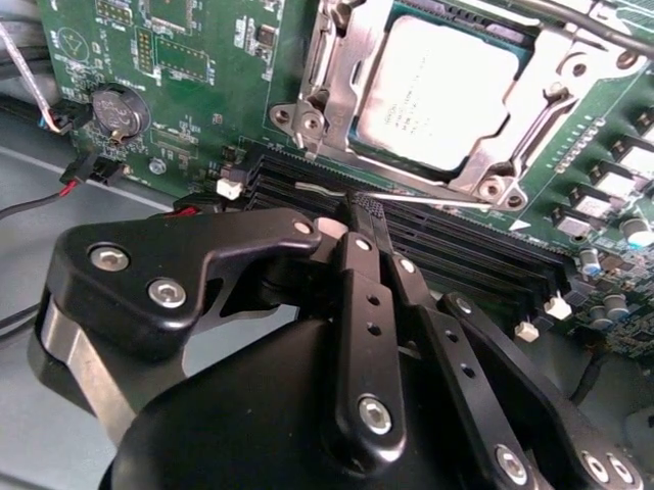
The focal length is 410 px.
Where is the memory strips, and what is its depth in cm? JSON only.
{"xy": [481, 243], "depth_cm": 16.9}
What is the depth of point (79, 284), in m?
0.067
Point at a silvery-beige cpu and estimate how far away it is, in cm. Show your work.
Pixel: (440, 92)
Edge pixels: (375, 73), (504, 121)
Apparent size = √((504 − 375)² + (121 − 73)²) = 138 px
Actual size ≈ 4.4 cm
Depth = focal length × actual size / apparent size = 410 × 4.4 / 138 = 13.1 cm
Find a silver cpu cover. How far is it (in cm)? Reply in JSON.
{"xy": [526, 123], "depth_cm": 12.7}
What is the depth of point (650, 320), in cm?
18.1
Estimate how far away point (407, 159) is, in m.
0.149
